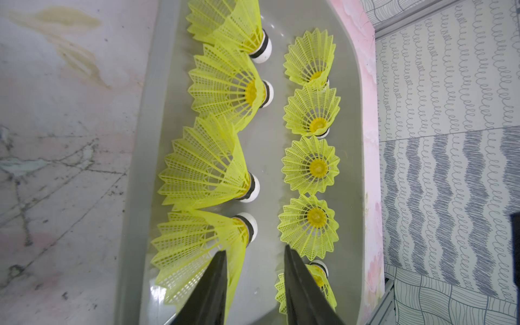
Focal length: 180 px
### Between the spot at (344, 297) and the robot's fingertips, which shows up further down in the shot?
The spot at (344, 297).

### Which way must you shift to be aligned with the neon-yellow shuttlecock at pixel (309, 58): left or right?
Right.

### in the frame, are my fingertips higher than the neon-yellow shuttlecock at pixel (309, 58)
No.

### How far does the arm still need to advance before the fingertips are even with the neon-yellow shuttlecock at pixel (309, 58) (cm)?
20 cm.

